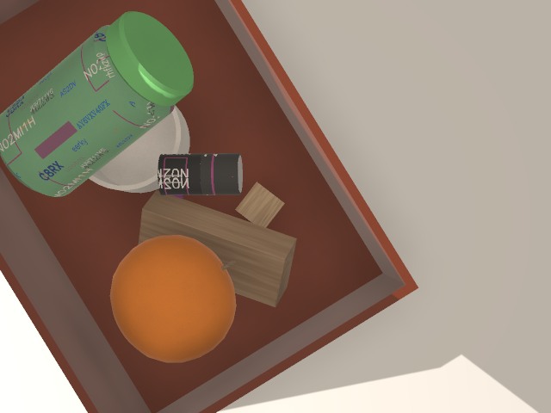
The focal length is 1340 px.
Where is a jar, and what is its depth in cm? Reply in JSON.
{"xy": [95, 104], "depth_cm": 76.4}
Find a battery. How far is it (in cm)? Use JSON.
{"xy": [200, 174], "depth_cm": 82.5}
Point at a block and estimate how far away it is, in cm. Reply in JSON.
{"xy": [259, 206], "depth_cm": 91.8}
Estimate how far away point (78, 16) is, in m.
0.943
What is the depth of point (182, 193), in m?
0.834
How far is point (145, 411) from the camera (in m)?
0.919
